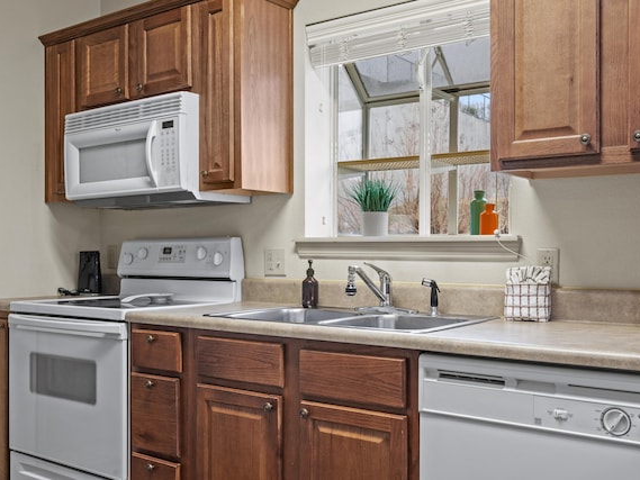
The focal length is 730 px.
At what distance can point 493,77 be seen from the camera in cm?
212

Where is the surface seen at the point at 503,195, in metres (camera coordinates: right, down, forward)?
(0.67, -0.17, 2.68)

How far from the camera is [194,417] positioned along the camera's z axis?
8.07 ft

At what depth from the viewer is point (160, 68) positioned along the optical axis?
9.91ft

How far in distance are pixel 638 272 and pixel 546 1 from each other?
0.86 m

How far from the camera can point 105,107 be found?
125 inches

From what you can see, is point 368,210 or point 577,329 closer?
point 577,329

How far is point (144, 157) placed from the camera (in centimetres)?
299

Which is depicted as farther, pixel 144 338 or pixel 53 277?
pixel 53 277

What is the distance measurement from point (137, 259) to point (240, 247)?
0.58 m

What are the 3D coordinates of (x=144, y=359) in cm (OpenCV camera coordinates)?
(-62, 42, 260)

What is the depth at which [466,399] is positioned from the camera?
1.83 m

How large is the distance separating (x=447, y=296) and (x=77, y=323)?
4.55 ft

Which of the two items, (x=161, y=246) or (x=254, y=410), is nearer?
(x=254, y=410)

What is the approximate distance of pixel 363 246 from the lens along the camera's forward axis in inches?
112

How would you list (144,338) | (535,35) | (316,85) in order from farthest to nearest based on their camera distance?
(316,85) → (144,338) → (535,35)

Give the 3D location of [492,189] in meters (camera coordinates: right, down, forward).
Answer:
(0.64, -0.19, 2.71)

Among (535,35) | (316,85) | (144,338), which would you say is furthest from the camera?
(316,85)

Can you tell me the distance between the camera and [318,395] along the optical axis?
2133mm

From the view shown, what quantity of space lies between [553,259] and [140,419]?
154 centimetres

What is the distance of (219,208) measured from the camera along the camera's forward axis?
328 cm

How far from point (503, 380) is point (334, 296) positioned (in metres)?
1.15

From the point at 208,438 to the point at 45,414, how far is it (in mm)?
910
